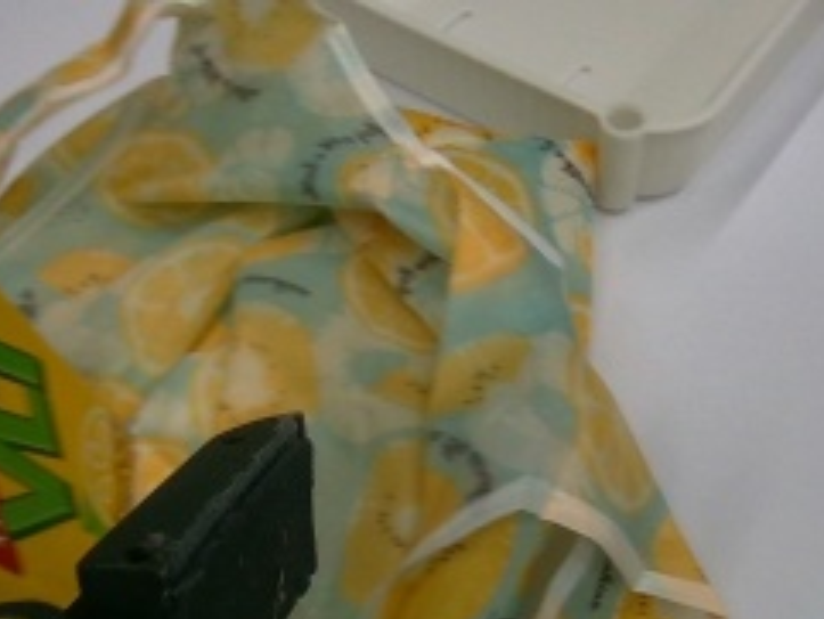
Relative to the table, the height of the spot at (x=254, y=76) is 4 cm.
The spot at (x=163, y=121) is 3 cm above the table.
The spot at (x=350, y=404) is 4 cm above the table.
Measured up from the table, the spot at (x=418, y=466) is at 5 cm.
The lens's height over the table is 20 cm.
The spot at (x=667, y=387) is 0 cm above the table.
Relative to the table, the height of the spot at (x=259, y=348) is 4 cm.
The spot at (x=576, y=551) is 3 cm above the table.
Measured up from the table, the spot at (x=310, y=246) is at 3 cm.
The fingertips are 10 cm off the table.
